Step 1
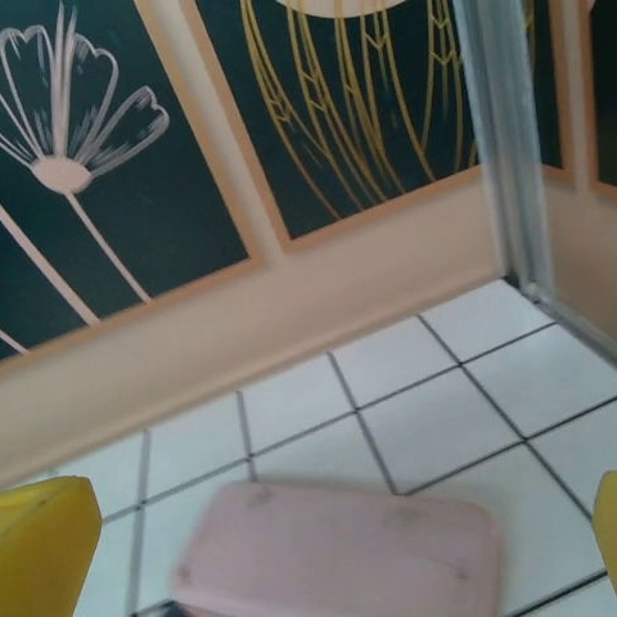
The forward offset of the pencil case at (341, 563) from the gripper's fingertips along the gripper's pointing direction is 0.132 metres.
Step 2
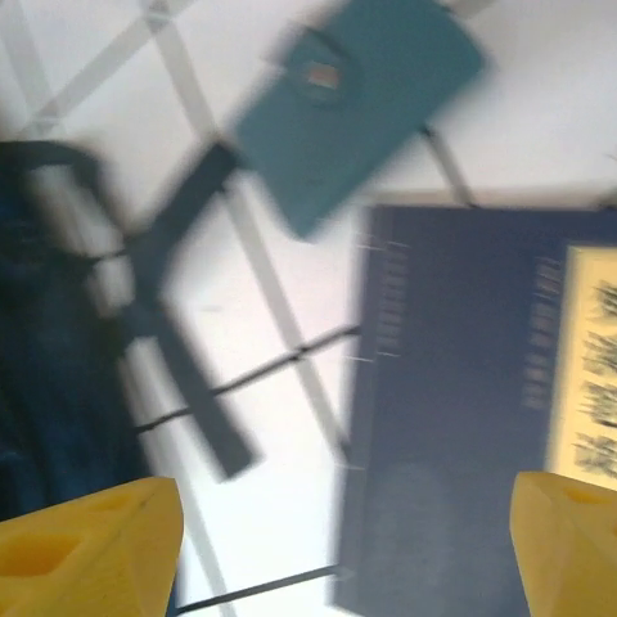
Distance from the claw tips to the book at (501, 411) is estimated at 0.125 metres.
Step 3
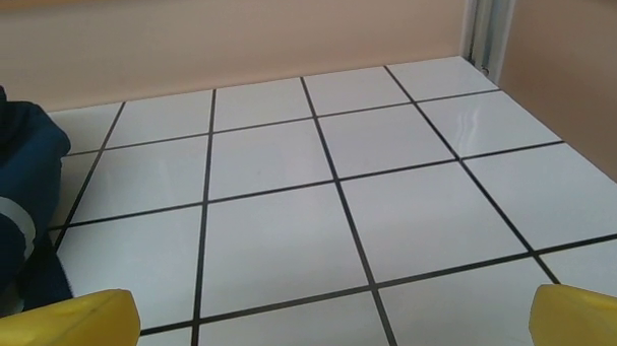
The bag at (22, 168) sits 0.244 metres from the gripper's fingertips.
